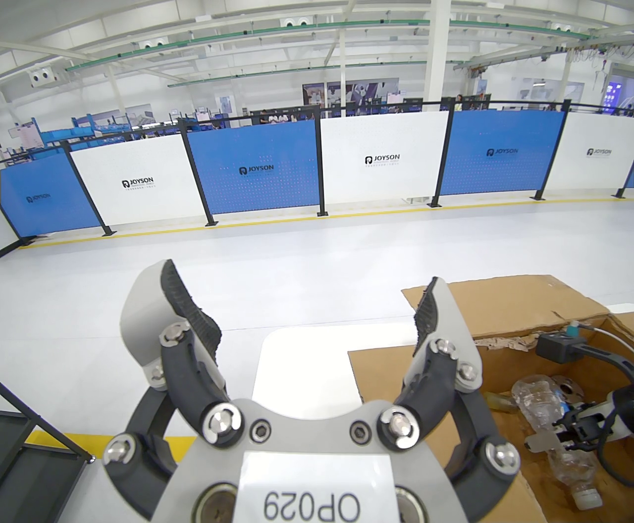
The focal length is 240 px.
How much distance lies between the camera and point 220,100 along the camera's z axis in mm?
8408

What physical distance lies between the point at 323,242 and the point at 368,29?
866.7 cm

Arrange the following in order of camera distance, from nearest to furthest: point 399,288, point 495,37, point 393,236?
1. point 399,288
2. point 393,236
3. point 495,37

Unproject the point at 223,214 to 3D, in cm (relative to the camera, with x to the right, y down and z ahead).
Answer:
(-109.6, -69.6, 307.7)

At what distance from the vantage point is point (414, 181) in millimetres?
2831

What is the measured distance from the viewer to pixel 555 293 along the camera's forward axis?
36.9 centimetres

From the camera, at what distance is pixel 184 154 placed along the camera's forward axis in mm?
2588

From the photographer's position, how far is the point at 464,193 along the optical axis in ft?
9.630

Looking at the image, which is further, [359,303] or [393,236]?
[393,236]

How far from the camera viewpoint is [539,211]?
2.763 meters

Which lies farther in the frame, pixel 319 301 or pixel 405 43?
pixel 405 43

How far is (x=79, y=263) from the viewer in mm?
2327

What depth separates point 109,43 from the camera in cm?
651.3

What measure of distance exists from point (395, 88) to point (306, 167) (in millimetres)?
8603

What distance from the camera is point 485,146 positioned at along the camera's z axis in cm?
262.8

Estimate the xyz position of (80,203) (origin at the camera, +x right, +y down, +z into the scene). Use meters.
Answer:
(-2.822, -0.799, 2.777)

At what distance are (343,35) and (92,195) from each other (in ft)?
26.877

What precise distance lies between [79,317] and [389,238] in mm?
2670

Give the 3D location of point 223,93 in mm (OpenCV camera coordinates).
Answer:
(-3057, -6336, 8338)

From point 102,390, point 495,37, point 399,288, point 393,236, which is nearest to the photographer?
point 102,390

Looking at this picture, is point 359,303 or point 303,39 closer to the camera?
point 359,303

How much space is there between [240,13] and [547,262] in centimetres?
944.2

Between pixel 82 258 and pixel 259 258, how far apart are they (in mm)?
1986
